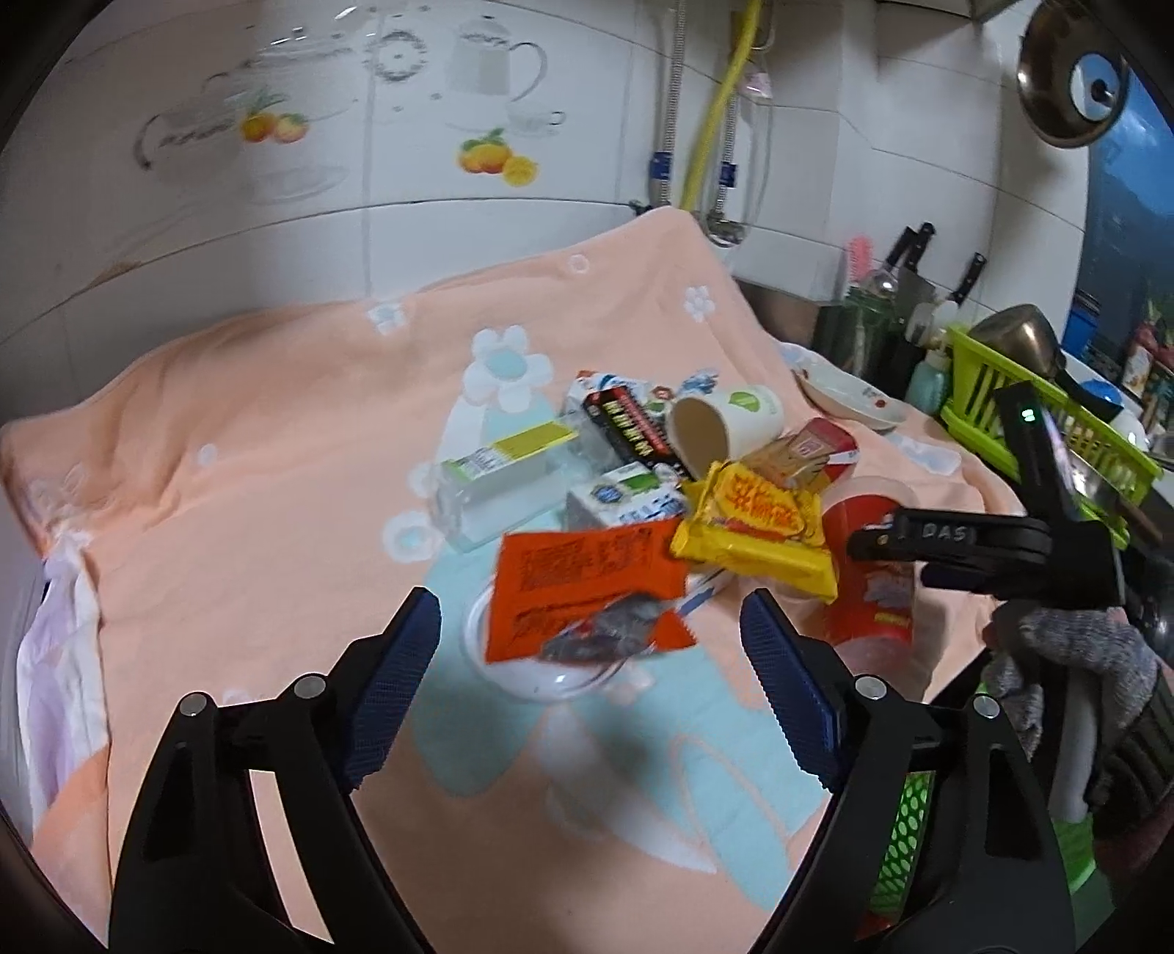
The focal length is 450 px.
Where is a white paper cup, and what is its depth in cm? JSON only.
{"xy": [723, 425], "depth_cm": 30.8}
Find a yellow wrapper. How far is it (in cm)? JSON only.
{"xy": [756, 528], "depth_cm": 22.6}
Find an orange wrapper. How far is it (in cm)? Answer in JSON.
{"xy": [552, 581], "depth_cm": 24.1}
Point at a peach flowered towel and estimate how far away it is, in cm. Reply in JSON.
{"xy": [246, 481], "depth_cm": 32.0}
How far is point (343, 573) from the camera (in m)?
0.27
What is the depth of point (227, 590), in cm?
23.3
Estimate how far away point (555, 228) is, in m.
0.48
